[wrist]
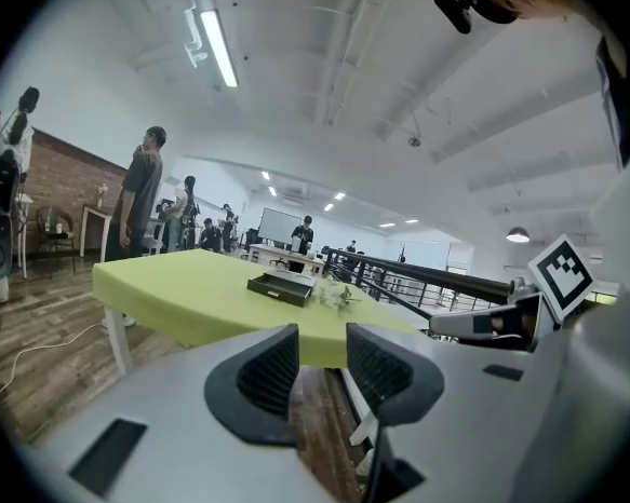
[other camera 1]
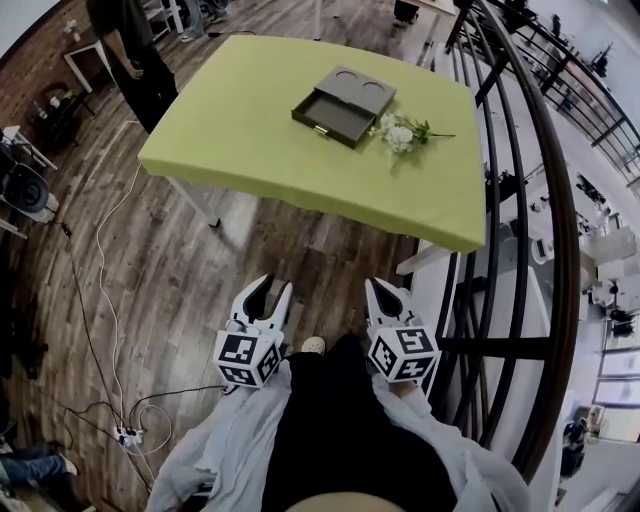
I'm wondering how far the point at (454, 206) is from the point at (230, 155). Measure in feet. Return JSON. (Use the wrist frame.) {"value_ft": 16.0}
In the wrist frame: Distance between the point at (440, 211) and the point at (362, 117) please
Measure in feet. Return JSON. {"value_ft": 8.3}
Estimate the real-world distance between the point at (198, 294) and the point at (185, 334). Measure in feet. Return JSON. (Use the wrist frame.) {"value_ft": 0.4}
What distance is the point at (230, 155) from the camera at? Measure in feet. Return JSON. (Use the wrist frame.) {"value_ft": 8.4}
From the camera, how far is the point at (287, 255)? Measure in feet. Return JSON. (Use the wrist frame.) {"value_ft": 8.2}
